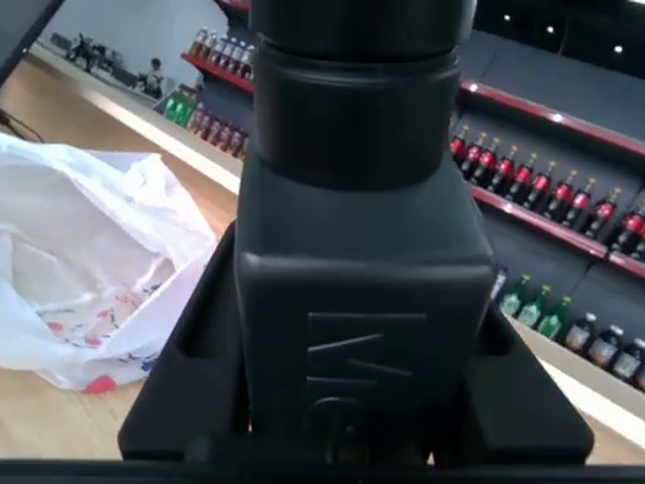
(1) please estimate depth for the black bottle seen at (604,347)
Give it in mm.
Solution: 1734 millimetres
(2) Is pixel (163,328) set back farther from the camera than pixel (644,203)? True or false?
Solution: False
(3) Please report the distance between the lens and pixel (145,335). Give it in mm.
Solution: 393 millimetres
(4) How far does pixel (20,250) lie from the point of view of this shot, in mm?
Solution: 458 millimetres
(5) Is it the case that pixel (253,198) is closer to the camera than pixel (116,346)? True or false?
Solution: True
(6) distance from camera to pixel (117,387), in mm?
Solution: 367 millimetres
